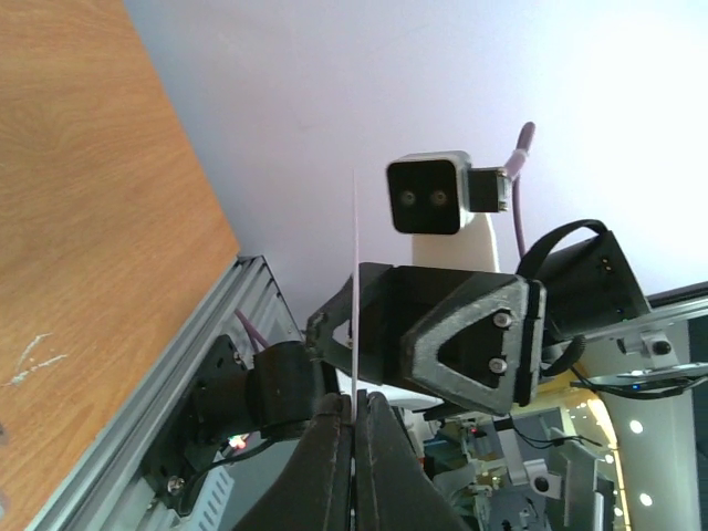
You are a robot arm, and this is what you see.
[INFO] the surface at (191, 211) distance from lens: 55 cm
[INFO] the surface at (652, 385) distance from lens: 57 cm
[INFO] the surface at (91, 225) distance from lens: 38 cm
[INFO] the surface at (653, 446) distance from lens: 335 cm
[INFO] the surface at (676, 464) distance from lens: 319 cm
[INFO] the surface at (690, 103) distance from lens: 56 cm
